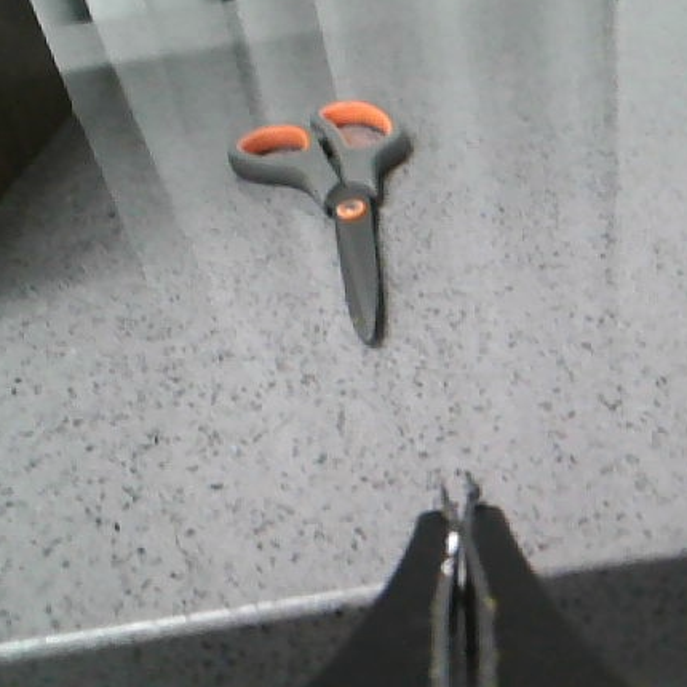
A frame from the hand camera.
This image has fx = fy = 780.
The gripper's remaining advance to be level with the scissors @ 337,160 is 10 inches.
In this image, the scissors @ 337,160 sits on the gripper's left.
